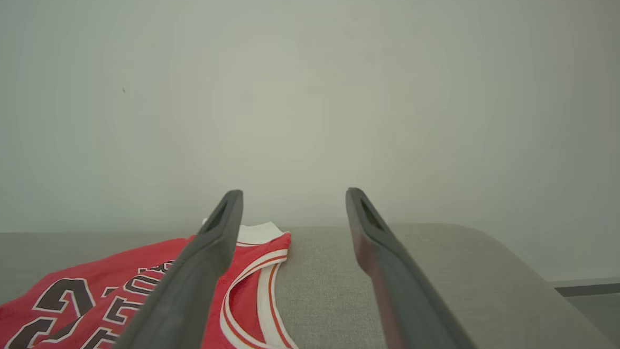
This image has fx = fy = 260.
The photo places the spot at (515, 155) at a depth of 21.1 inches.
The distance from the camera to the spot at (542, 110) exceeds that to the spot at (17, 307) by 10.8 inches.
Relative to the camera, the spot at (519, 261) sits at a depth of 14.1 inches.
Measured from the camera, the closer of the spot at (311, 140) and the spot at (494, 268) is the spot at (494, 268).
The spot at (181, 37) lies at roughly 19.2 inches from the camera.
